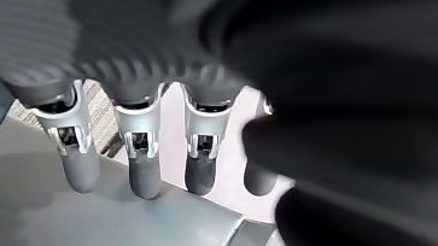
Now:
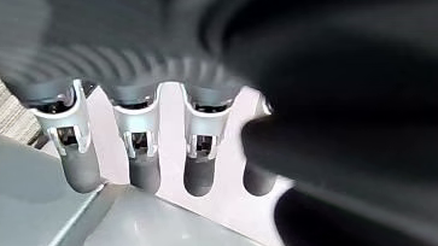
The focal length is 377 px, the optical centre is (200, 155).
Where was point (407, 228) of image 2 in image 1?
on the gripper
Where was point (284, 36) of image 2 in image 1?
on the gripper
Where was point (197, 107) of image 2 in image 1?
on the gripper
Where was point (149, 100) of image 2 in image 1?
on the gripper
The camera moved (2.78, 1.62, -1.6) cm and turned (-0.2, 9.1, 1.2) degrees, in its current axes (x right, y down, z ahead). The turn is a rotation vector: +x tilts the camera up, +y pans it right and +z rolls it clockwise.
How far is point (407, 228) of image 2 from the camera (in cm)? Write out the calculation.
In image 1: it moves with the camera, so can't triangulate
Depth ≈ 6.3 cm
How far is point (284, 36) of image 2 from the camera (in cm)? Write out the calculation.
In image 1: it moves with the camera, so can't triangulate
Depth ≈ 6.1 cm
